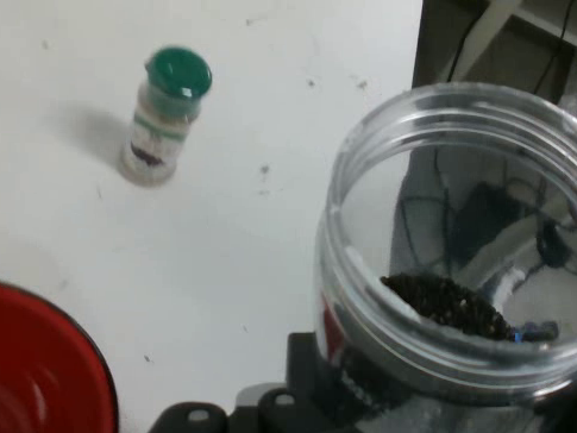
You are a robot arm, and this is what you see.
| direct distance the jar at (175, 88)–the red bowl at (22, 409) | 7.7 inches |
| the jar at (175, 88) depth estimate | 16.0 inches |
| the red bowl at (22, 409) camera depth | 15.4 inches |
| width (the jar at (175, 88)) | 1.3 inches |
